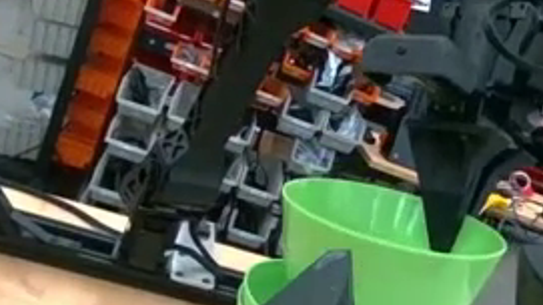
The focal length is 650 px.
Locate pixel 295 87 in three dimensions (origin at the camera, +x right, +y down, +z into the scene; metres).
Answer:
(0.094, -0.231, 2.329)

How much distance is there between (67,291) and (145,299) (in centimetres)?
8.0

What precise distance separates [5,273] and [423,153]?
483 mm

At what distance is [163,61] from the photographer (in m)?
2.73

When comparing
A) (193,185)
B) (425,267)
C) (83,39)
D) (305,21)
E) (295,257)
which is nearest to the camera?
(425,267)

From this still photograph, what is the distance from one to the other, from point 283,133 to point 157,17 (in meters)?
0.74

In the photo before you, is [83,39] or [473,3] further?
[83,39]

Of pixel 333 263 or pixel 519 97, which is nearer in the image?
pixel 333 263

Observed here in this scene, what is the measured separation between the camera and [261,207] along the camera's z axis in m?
2.62

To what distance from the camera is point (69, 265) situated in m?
0.73

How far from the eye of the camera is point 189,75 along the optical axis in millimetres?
2662

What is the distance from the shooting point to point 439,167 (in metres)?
0.36

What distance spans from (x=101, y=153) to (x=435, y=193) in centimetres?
251.7

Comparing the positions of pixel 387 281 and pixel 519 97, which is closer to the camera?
pixel 387 281

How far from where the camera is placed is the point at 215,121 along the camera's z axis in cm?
66.4

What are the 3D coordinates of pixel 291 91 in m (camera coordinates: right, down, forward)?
(0.080, -0.217, 2.333)

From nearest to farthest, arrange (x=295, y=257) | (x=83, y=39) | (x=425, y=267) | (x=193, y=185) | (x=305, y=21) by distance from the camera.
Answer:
(x=425, y=267) → (x=295, y=257) → (x=305, y=21) → (x=193, y=185) → (x=83, y=39)

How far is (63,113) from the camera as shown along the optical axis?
2.74m

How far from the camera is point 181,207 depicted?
28.37 inches

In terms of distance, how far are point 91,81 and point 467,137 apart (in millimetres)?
2549

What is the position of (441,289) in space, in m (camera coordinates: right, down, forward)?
(0.084, 0.067, 0.309)

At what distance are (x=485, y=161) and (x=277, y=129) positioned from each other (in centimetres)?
196.1

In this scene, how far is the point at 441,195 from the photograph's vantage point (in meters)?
0.36
